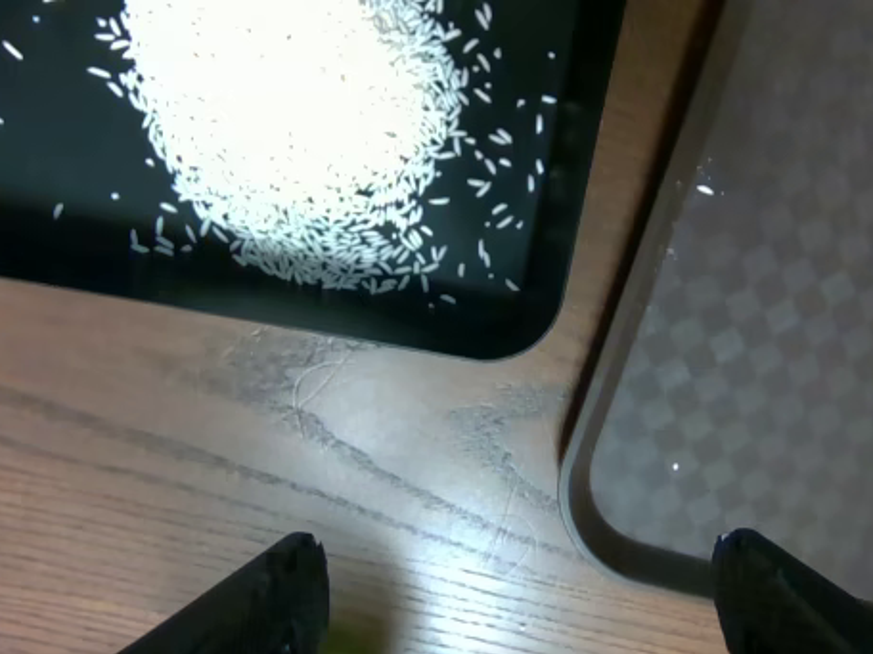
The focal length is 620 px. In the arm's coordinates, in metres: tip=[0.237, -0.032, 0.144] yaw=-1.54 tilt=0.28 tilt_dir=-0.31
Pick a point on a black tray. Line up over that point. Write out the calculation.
Black tray: pixel (66, 153)
Spot straight below the gripper: (478, 372)
Error right in the picture ≈ -0.145 m
Error up in the picture ≈ 0.075 m
Picture right, in the arm's axes = (cos(yaw), sin(yaw)) = (cos(-1.54), sin(-1.54)) = (0.031, -1.000)
Picture up, in the arm's axes = (-sin(yaw), cos(yaw)) = (1.000, 0.031)
Move = error right * picture right + error up * picture up = -0.145 * (0.031, -1.000) + 0.075 * (1.000, 0.031) = (0.071, 0.147) m
New position = tip + move = (0.237, -0.032) + (0.071, 0.147) = (0.308, 0.115) m
Length of the move = sqrt(0.071^2 + 0.147^2) = 0.163 m
Lined up to begin with (within 0.02 m)? 0.163 >= 0.02, so no
